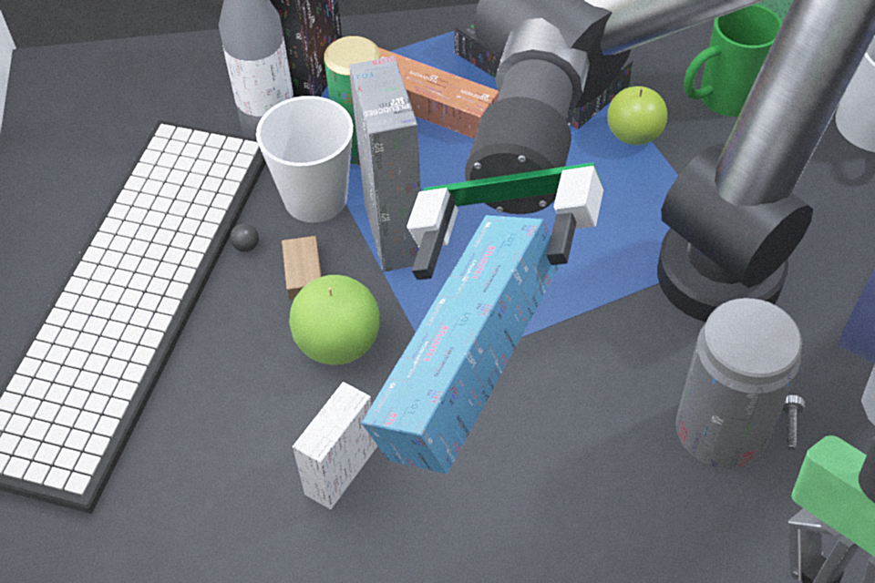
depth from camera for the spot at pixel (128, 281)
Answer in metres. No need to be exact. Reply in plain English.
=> About 1.11m from the camera.
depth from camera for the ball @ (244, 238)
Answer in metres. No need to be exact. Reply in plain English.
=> About 1.13m from the camera.
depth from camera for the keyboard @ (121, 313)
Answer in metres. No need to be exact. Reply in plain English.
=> About 1.08m from the camera.
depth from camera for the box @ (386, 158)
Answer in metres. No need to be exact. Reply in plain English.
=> About 1.00m from the camera.
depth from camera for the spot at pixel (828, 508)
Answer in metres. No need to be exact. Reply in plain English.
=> About 0.71m from the camera.
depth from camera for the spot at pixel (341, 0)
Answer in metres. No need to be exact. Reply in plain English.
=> About 2.50m from the camera.
